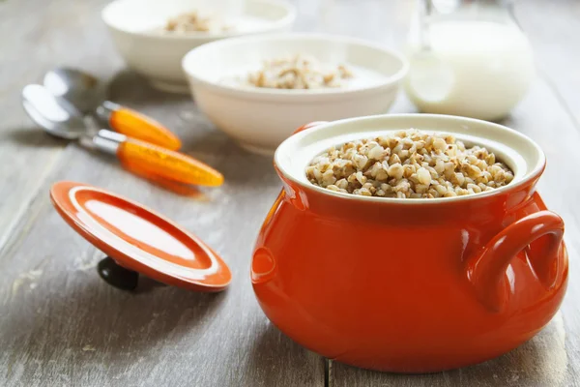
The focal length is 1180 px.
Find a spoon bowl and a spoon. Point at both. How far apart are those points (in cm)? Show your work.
Spoon bowl: at (52, 113), depth ≈ 82.7 cm
Spoon: at (115, 142), depth ≈ 77.0 cm
Difference across the image ≈ 5.7 cm
Depth difference = 82.7 - 77.0 = 5.7 cm
Total distance = sqrt(difference across the image^2 + depth difference^2) = sqrt(5.7^2 + 5.7^2) = 8.1 cm
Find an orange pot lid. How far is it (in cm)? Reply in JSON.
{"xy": [139, 237], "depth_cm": 60.8}
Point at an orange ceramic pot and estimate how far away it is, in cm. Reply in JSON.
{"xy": [411, 256], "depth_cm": 51.3}
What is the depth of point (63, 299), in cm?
60.4
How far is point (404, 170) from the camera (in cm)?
52.9
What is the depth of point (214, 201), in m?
0.708
